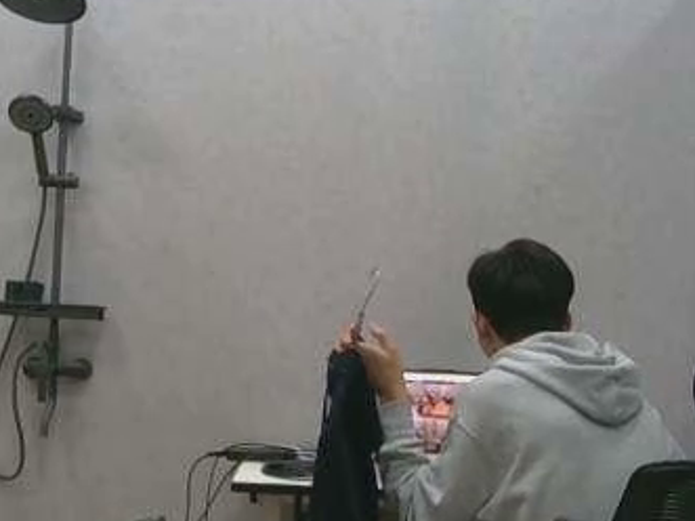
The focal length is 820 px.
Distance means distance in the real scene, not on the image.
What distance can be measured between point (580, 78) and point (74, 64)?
57.90 inches

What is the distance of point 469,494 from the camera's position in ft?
4.42

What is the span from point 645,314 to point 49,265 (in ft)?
5.73

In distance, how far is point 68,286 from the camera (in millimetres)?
2385

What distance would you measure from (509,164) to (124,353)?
4.089ft

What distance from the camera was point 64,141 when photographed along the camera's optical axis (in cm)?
237.6

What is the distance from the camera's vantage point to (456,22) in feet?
8.14

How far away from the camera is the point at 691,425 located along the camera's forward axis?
229.0 centimetres

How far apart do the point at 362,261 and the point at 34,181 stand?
3.218 feet

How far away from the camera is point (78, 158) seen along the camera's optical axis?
7.924 feet

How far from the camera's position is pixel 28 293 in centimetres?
227.8

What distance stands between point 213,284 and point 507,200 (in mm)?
889

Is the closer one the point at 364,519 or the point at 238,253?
the point at 364,519

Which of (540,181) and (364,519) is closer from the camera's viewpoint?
(364,519)

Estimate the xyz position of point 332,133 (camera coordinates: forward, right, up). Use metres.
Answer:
(2.443, -0.043, 0.363)

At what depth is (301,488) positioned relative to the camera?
6.007 feet

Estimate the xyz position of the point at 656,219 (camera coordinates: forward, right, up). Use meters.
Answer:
(2.454, 0.900, 0.115)

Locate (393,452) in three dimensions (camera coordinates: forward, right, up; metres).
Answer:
(1.454, 0.083, -0.345)

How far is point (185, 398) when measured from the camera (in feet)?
7.78

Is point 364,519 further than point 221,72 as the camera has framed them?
No

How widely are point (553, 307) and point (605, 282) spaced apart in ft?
3.37
